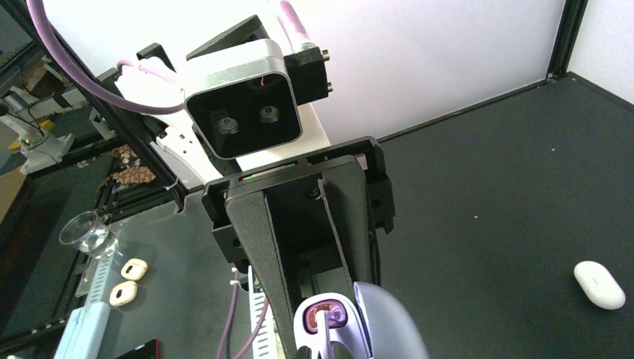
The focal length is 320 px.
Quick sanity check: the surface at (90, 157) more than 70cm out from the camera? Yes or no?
yes
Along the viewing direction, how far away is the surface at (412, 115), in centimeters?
about 84.0cm
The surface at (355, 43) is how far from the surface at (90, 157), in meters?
about 1.040m
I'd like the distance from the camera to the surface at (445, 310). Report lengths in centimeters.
about 48.8cm
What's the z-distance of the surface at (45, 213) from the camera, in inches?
about 86.3in
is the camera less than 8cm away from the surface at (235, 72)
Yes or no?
no
